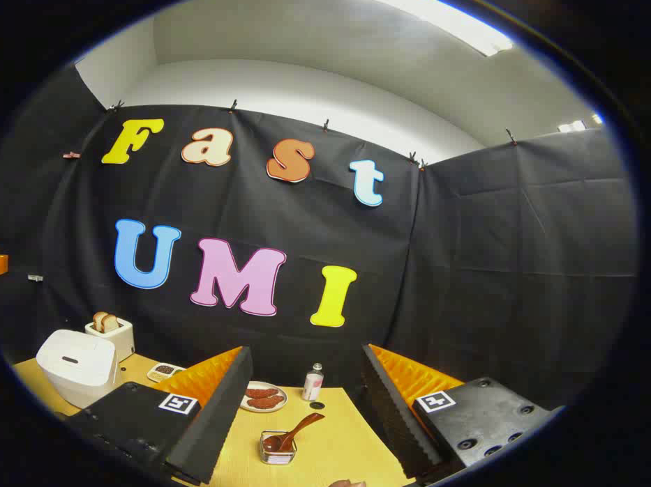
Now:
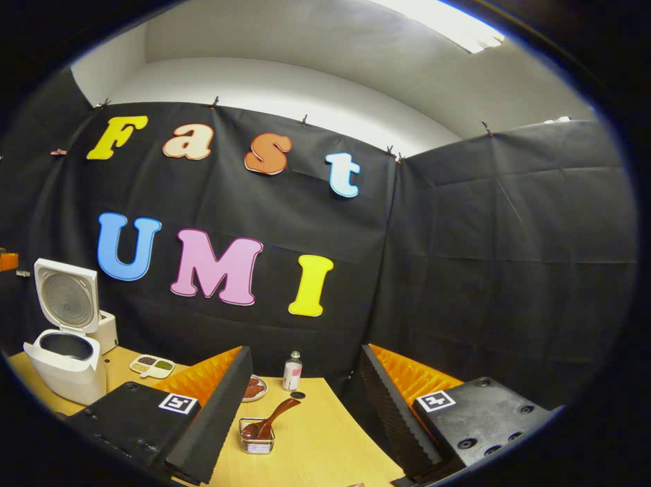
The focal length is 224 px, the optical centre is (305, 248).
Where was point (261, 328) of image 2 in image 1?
[282, 339]
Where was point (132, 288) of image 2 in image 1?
[152, 297]
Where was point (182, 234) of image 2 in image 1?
[203, 243]
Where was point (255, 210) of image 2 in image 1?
[278, 219]
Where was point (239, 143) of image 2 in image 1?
[261, 149]
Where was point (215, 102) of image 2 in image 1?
[234, 105]
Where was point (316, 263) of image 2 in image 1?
[339, 274]
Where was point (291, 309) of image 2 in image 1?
[313, 320]
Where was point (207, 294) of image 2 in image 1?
[228, 304]
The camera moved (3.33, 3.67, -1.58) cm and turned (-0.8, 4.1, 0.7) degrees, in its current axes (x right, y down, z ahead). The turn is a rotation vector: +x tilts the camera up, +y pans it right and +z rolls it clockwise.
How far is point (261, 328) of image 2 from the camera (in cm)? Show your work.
In image 1: (282, 339)
Lens distortion: too large to triangulate
Depth by eye ≈ 87.8 cm
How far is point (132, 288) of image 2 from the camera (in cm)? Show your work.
In image 1: (152, 297)
Lens distortion: too large to triangulate
Depth by eye ≈ 74.0 cm
